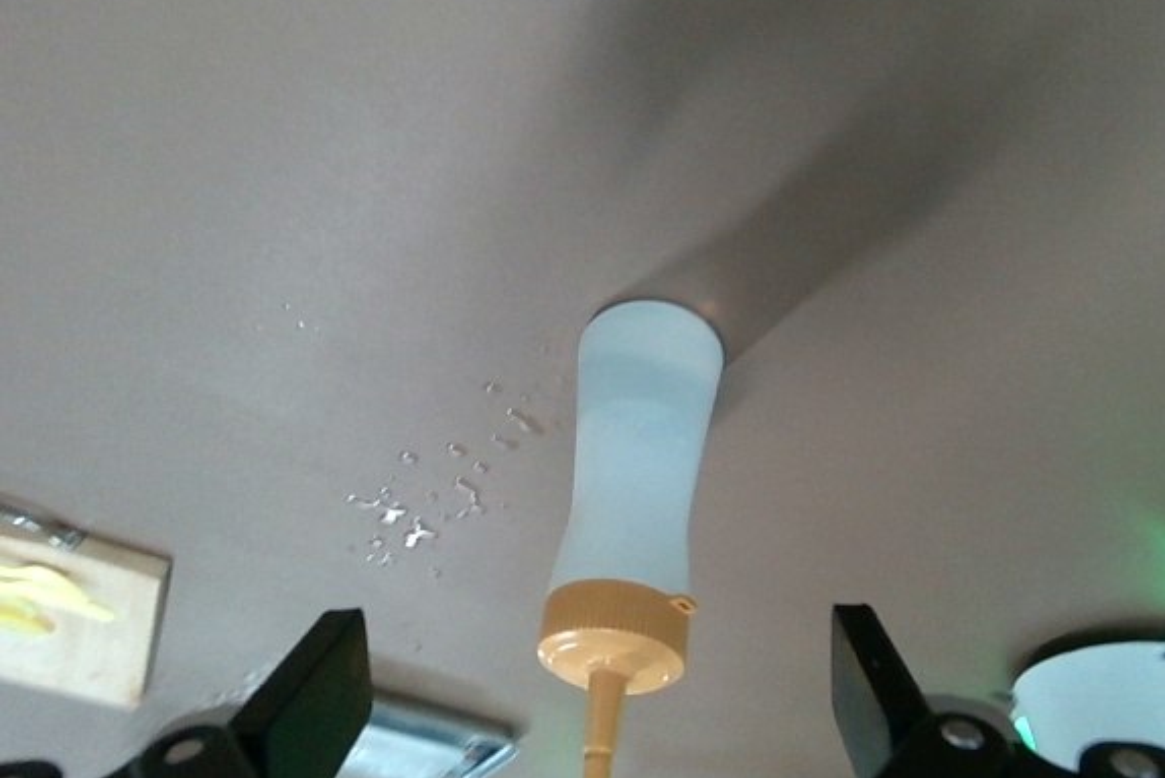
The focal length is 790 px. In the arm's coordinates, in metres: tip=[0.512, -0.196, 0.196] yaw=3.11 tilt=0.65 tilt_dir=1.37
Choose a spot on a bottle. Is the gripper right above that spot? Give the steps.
Bottle: at (640, 449)
Where the gripper would land: (681, 134)
Gap right in the picture: about -0.009 m
Gap up in the picture: about -0.099 m
Picture right, in the arm's axes = (cos(yaw), sin(yaw)) = (cos(3.11), sin(3.11)) = (-1.000, 0.032)
Picture up, in the arm's axes = (-sin(yaw), cos(yaw)) = (-0.032, -1.000)
Move = gap right * picture right + gap up * picture up = -0.009 * (-1.000, 0.032) + (-0.099) * (-0.032, -1.000) = (0.012, 0.099) m
New position = tip + move = (0.512, -0.196) + (0.012, 0.099) = (0.524, -0.097) m
Distance to move = sqrt(0.012^2 + 0.099^2) = 0.100 m
Lined up (within 0.02 m)? 0.100 >= 0.02, so no
